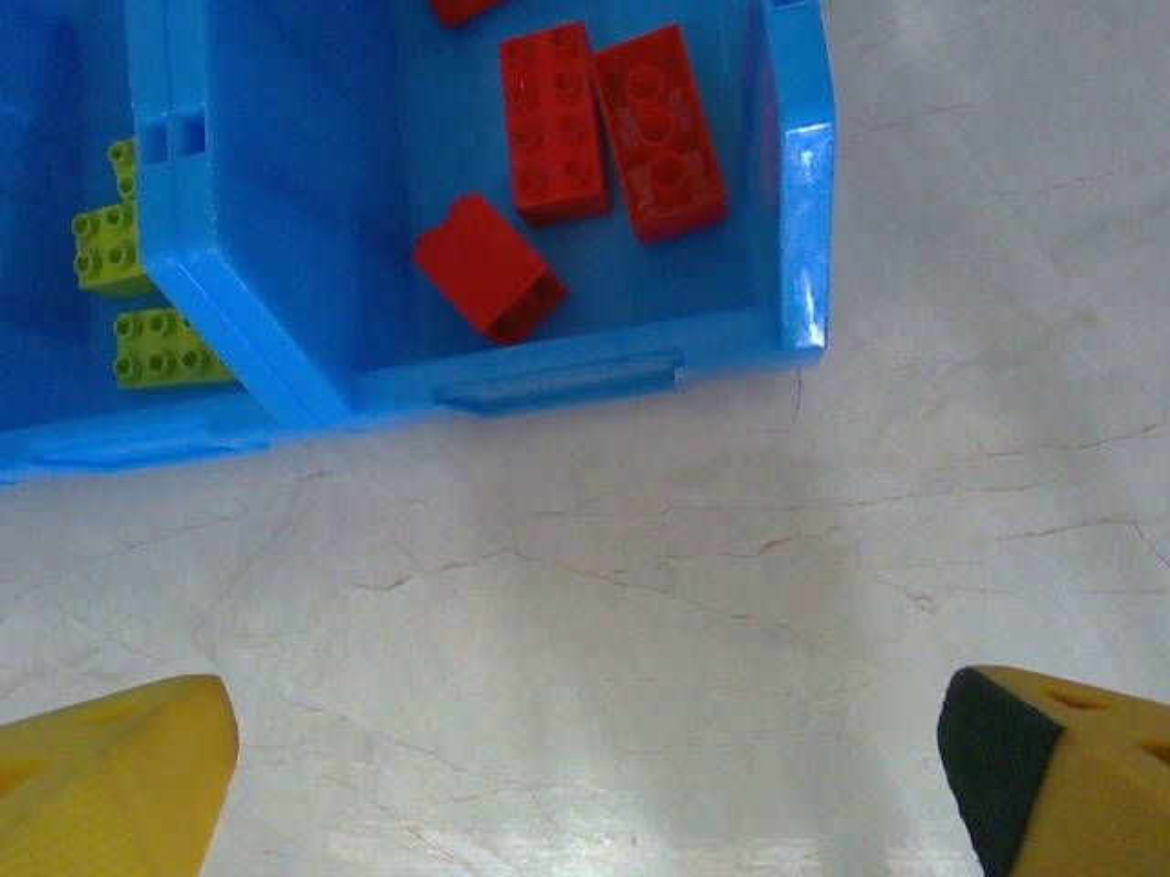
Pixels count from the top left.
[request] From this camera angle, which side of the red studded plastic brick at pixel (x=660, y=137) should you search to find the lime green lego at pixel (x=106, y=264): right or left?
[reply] left
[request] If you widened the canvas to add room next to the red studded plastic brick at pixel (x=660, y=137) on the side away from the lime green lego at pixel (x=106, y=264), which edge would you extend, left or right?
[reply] right
